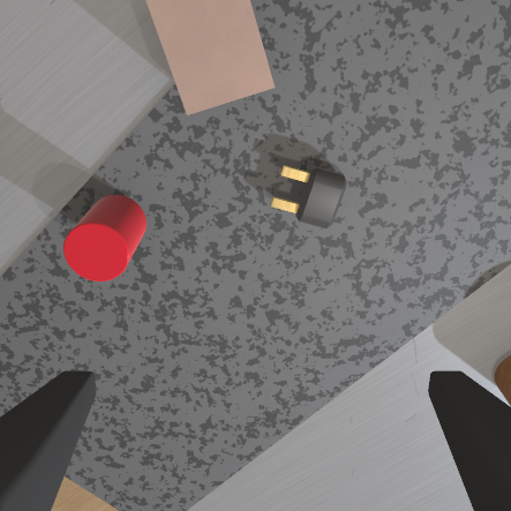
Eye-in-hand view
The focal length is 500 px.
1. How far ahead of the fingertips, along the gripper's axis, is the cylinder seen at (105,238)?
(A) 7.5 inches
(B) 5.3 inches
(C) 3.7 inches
(A) 7.5 inches
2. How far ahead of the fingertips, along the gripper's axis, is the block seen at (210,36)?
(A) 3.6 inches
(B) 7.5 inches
(B) 7.5 inches
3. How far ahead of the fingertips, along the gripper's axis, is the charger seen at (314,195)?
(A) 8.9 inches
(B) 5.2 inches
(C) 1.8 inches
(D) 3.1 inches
(A) 8.9 inches
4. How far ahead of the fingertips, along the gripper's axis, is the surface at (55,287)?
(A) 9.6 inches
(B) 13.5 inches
(A) 9.6 inches
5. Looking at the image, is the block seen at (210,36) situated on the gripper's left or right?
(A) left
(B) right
(A) left
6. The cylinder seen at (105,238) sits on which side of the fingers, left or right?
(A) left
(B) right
(A) left
